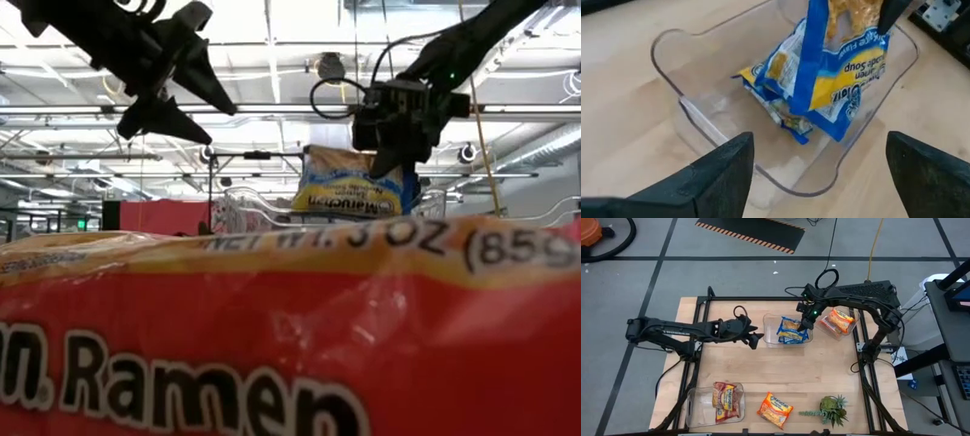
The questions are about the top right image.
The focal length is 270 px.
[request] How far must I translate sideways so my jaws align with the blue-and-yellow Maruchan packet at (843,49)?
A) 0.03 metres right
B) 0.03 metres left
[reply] A
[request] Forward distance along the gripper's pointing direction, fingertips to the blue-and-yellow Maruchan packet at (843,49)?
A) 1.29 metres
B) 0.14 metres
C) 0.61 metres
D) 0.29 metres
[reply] B
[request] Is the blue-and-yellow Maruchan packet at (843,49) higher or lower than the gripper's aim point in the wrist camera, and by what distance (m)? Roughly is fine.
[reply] 0.02 metres up
